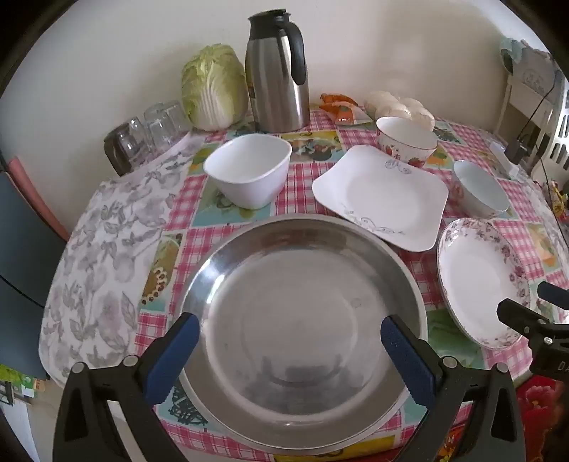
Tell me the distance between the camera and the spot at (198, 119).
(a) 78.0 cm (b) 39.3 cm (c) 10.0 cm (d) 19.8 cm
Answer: (b)
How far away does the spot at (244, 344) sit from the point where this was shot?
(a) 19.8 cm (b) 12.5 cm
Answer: (a)
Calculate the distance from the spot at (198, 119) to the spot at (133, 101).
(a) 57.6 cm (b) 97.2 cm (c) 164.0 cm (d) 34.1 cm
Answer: (d)
